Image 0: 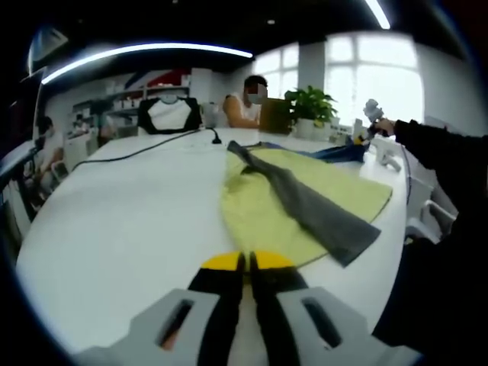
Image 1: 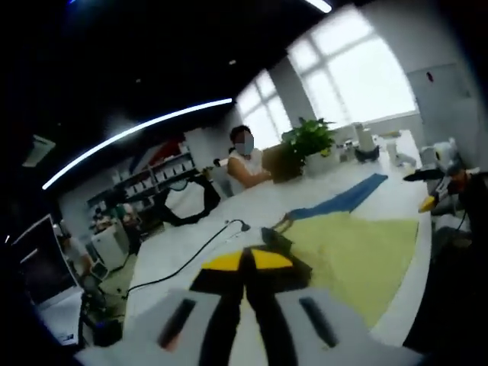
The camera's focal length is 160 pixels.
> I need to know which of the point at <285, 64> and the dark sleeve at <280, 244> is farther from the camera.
point at <285, 64>
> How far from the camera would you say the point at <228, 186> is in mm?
1753
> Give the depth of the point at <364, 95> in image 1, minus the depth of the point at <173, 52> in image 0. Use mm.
-1547
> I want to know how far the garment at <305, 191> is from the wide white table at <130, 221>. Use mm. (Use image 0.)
246
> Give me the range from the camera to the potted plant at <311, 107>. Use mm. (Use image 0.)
871
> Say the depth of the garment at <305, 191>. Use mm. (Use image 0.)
233
